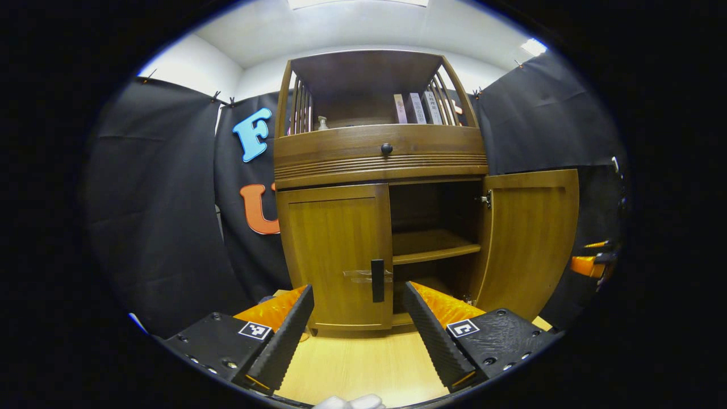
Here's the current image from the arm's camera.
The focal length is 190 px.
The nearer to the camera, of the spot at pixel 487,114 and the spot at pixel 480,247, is the spot at pixel 480,247.
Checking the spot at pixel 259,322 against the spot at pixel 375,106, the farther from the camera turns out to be the spot at pixel 375,106.
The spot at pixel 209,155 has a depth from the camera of 70.3 centimeters.
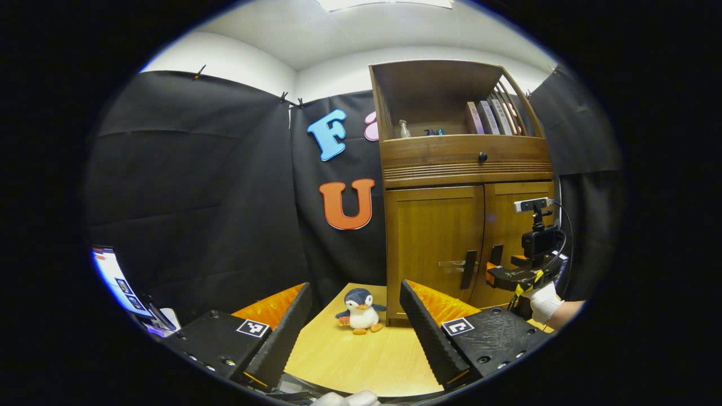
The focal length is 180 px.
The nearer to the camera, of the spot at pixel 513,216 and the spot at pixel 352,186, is the spot at pixel 513,216.
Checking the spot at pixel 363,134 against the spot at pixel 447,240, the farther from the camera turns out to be the spot at pixel 363,134.
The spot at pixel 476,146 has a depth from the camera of 39.9 centimeters.
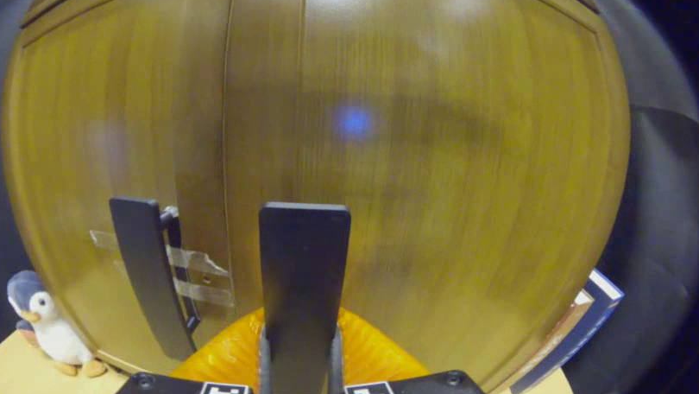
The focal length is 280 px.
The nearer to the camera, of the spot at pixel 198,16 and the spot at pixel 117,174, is the spot at pixel 198,16.
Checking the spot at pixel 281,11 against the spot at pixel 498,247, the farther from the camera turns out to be the spot at pixel 498,247.
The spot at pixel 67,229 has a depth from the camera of 13.3 centimeters.
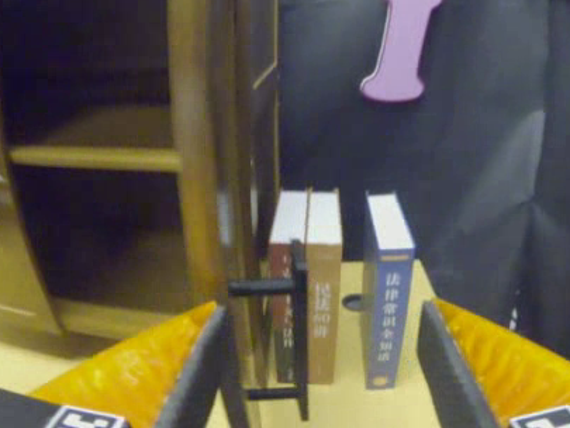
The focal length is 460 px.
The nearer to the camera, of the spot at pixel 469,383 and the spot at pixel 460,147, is the spot at pixel 469,383.
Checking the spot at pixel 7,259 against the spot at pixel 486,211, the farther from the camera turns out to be the spot at pixel 486,211.
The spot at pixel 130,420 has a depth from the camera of 8.8 centimeters.
